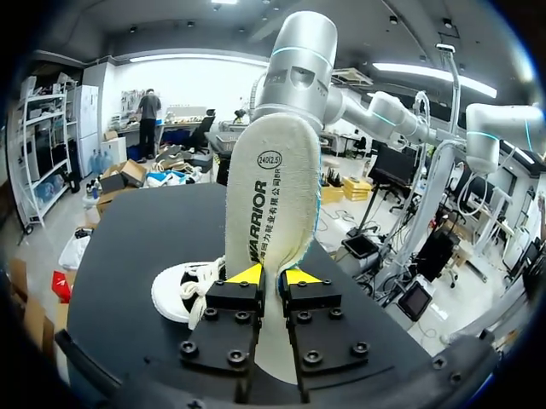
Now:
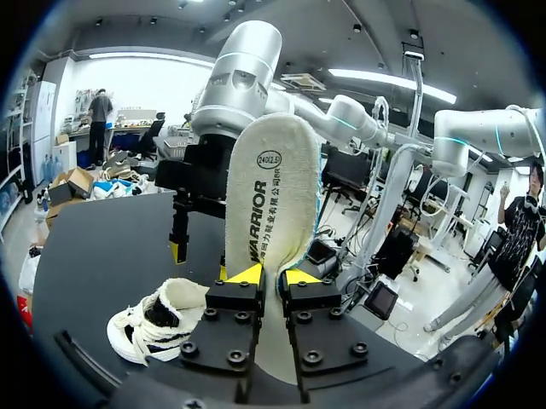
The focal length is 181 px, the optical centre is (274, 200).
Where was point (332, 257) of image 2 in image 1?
[374, 253]
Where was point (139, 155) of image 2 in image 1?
[192, 149]
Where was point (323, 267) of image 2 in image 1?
[365, 261]
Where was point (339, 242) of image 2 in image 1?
[383, 238]
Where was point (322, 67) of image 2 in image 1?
[366, 61]
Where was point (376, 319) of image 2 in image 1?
[407, 320]
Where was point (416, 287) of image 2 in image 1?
[453, 294]
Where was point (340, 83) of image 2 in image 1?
[386, 77]
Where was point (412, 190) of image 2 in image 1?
[453, 188]
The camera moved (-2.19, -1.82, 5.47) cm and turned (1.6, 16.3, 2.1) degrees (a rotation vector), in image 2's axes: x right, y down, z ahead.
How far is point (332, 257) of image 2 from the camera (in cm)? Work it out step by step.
Match in image 1: (374, 253)
Lens distortion: too large to triangulate
Estimated depth ≈ 119.5 cm
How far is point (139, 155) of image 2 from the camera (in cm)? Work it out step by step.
Match in image 1: (192, 149)
Lens distortion: too large to triangulate
Estimated depth ≈ 110.9 cm
